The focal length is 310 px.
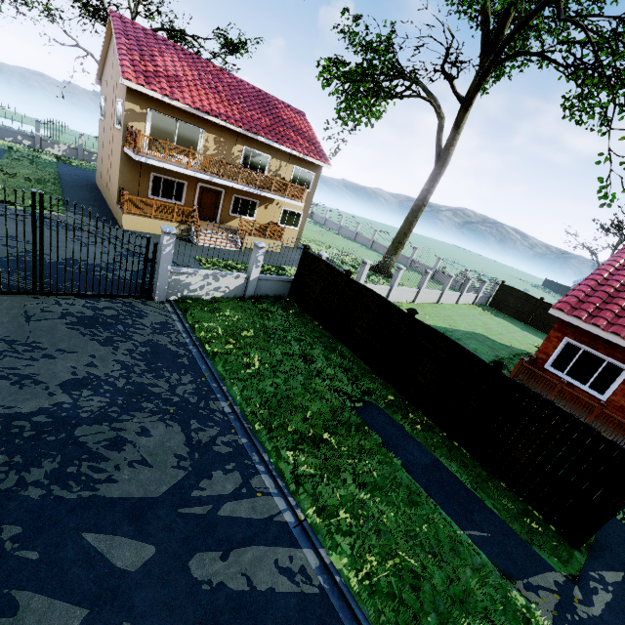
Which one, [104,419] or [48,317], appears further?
[48,317]

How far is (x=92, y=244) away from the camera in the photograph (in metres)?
13.3

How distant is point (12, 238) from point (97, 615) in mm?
13082

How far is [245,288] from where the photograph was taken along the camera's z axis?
504 inches

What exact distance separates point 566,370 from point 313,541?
11.7m

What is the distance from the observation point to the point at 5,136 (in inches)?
1035

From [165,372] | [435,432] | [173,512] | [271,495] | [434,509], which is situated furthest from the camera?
[435,432]

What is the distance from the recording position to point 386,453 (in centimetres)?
745

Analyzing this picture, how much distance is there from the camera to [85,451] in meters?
5.31

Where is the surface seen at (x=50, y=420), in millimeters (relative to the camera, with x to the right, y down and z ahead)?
(-4703, 1936, 5605)

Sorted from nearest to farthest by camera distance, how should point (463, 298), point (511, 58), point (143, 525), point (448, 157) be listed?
point (143, 525) → point (511, 58) → point (448, 157) → point (463, 298)

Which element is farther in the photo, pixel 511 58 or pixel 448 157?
pixel 448 157

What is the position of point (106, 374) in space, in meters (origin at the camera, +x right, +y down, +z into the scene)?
(-4.61, 1.39, 7.01)

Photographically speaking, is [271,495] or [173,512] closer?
[173,512]

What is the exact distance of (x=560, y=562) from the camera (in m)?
6.22

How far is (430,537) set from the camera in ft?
18.9

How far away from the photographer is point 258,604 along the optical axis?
4219 mm

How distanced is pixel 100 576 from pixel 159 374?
416cm

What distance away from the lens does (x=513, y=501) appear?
286 inches

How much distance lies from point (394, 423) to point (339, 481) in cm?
291

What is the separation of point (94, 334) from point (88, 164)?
3002 centimetres

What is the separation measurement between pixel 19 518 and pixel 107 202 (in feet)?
66.5

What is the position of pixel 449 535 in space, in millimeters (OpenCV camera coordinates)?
(2634, 4284, 6000)
